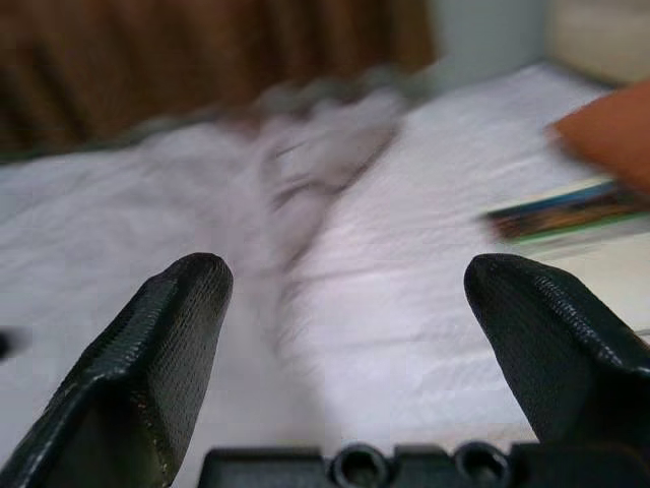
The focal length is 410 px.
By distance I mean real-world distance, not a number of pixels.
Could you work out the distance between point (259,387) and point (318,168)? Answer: 451 millimeters.
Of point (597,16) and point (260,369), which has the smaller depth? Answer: Point (260,369).
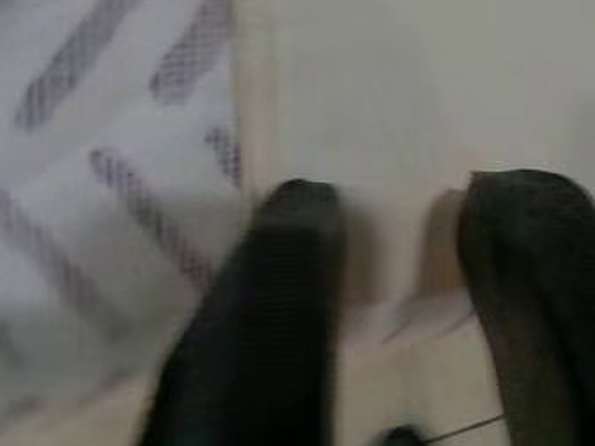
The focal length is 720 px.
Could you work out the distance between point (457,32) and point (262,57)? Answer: 30 millimeters.
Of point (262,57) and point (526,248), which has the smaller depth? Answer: Point (526,248).
